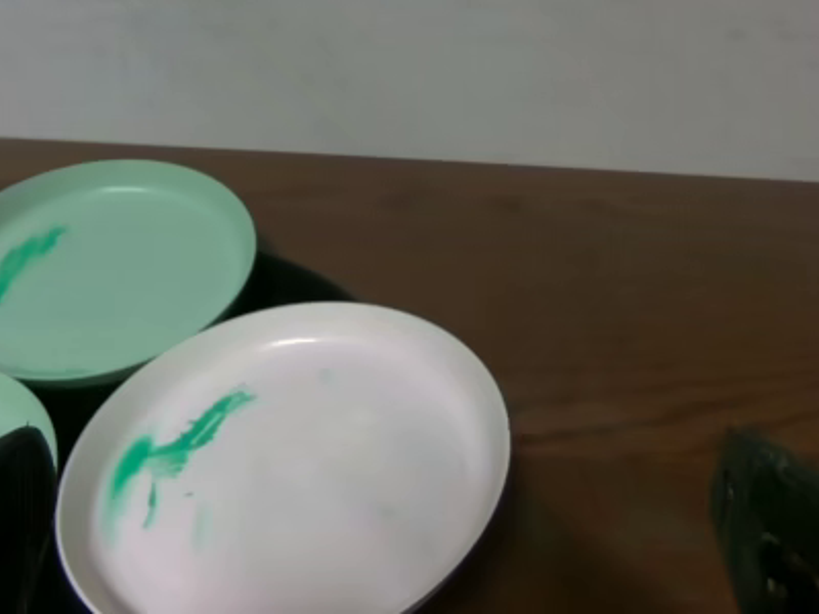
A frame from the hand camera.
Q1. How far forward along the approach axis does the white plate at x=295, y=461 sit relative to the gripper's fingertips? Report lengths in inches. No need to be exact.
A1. Around 6 inches forward.

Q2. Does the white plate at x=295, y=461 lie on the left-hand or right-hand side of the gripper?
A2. Hmm, left.

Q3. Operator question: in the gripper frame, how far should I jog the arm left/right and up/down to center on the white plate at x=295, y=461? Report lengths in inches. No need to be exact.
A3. Move the gripper 1 inch left and 5 inches down.

